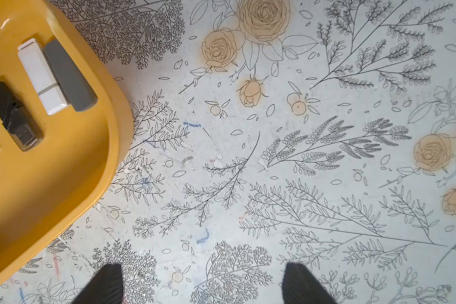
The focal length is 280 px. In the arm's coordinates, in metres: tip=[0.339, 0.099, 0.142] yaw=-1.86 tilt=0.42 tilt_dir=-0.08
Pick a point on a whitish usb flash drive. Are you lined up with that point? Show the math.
Whitish usb flash drive: at (31, 57)
Going straight down, the gripper lands at: (219, 178)
Offset right in the image: about -0.145 m
Offset up in the image: about 0.088 m
Image right, in the arm's axes = (cos(yaw), sin(yaw)) = (cos(-1.86), sin(-1.86)) = (-0.285, -0.958)
Image up, in the arm's axes = (-sin(yaw), cos(yaw)) = (0.958, -0.285)
Move = offset right * image right + offset up * image up = -0.145 * (-0.285, -0.958) + 0.088 * (0.958, -0.285) = (0.126, 0.114) m
New position = tip + move = (0.339, 0.099) + (0.126, 0.114) = (0.465, 0.213) m
Distance to move = sqrt(0.126^2 + 0.114^2) = 0.170 m
Lined up (within 0.02 m)? 0.170 >= 0.02, so no
